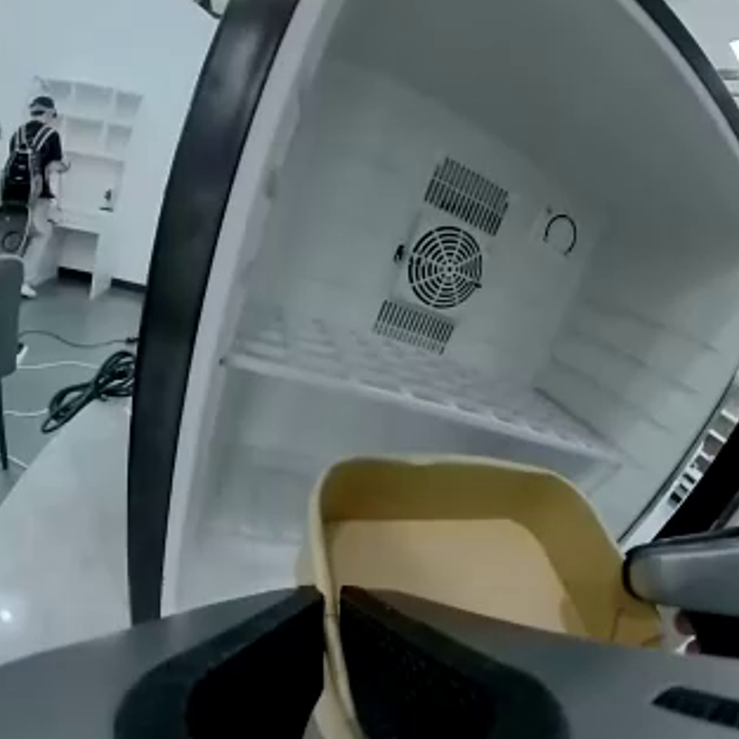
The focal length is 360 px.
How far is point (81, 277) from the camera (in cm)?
307.6
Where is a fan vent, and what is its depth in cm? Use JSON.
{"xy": [454, 190], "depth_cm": 29.6}
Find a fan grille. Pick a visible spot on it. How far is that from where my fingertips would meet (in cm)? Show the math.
Where the fingertips would meet: at (350, 573), depth ≈ 11.0 cm
Fan grille: at (445, 270), depth ≈ 32.0 cm
Forward = object depth − fingertip depth = 32.0 − 11.0 = 21.0 cm
Right of the fingertips ≈ 10.6 cm
Down from the fingertips ≈ -18.7 cm
Total distance = √(forward² + right² + down²) = √(21.0² + 10.6² + (-18.7)²) = 30.1 cm
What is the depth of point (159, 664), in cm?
5.7
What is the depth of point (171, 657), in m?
0.061
